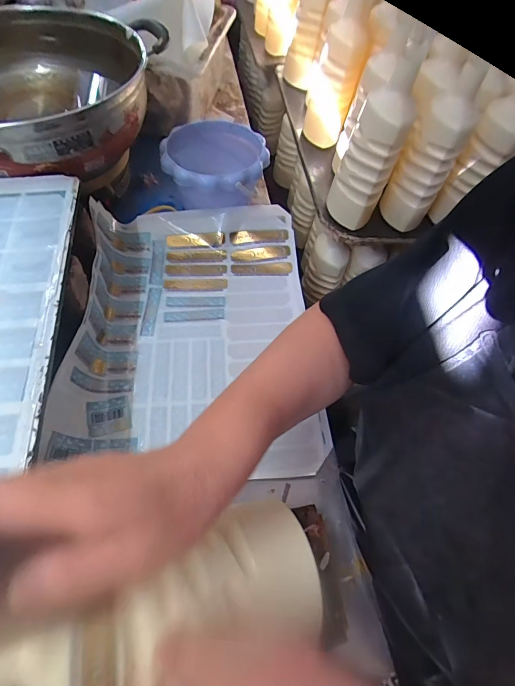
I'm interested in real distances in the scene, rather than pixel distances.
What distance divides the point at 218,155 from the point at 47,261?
1.085ft

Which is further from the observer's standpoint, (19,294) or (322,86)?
(322,86)

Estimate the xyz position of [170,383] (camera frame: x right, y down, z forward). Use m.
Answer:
(-0.109, 0.050, 0.460)

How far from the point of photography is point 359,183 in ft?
1.74

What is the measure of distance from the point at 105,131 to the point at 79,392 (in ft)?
1.05

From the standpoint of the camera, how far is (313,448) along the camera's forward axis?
1.393 ft

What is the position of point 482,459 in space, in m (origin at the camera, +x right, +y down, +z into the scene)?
(0.135, 0.070, 0.220)

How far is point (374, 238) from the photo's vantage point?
0.59 metres

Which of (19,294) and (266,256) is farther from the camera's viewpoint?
(266,256)

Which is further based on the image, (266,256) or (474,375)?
(266,256)

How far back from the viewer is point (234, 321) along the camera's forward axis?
0.52 metres

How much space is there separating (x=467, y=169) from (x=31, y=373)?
2.058ft

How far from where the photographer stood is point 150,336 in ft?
1.63

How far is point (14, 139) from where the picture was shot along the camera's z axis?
0.41m

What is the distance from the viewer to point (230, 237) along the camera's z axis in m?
0.57

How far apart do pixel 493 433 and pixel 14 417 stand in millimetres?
350

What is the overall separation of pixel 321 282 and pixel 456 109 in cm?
34.1

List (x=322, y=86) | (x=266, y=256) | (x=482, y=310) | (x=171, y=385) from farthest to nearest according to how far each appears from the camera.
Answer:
(x=322, y=86) > (x=266, y=256) > (x=171, y=385) > (x=482, y=310)

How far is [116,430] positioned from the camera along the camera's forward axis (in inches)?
16.75

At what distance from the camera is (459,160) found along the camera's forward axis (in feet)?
1.75

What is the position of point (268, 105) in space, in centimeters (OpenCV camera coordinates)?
(3.2, -67.6, 104.3)

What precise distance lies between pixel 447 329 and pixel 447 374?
0.03m

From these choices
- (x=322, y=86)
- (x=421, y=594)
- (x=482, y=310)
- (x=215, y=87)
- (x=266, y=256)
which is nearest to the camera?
(x=482, y=310)
